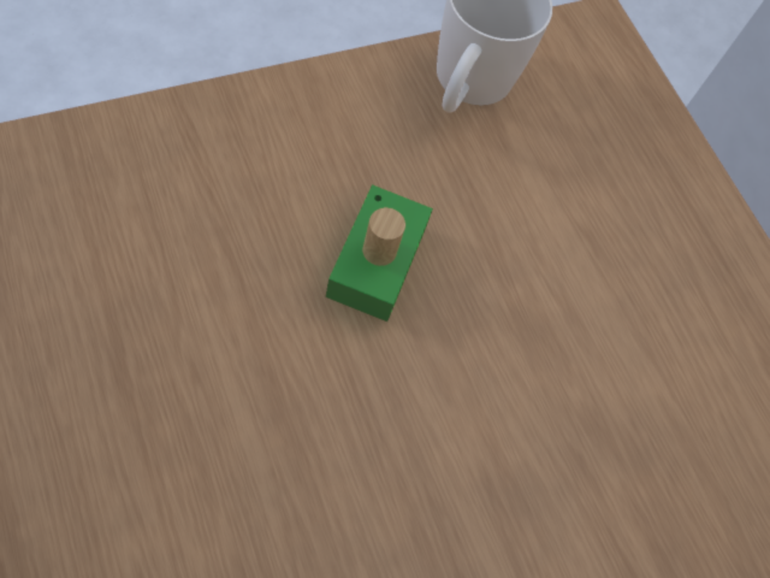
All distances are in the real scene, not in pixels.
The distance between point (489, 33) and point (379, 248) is 24 centimeters.
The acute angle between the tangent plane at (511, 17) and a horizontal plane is 85°.
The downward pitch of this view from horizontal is 63°.
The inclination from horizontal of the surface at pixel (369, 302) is 89°.
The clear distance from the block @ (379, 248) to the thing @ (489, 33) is 8 centimeters.
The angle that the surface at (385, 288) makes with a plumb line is 90°.
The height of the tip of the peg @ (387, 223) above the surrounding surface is 4 centimeters.
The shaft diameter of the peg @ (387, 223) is 2 centimeters.
